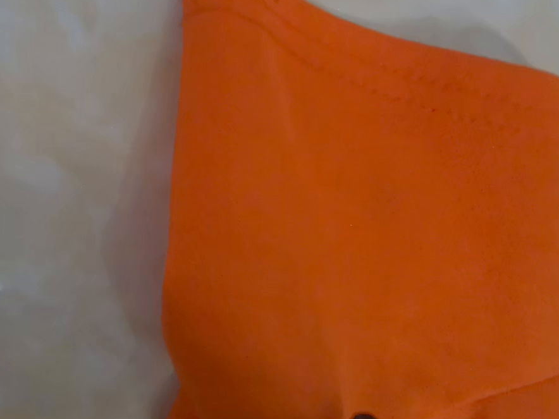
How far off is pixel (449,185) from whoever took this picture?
About 13.5 centimetres
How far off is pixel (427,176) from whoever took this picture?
About 13.3 centimetres
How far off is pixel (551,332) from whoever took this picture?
About 14.3 centimetres
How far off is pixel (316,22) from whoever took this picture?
About 11.6 centimetres
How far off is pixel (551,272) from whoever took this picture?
About 14.2 centimetres
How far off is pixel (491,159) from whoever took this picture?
About 13.8 centimetres
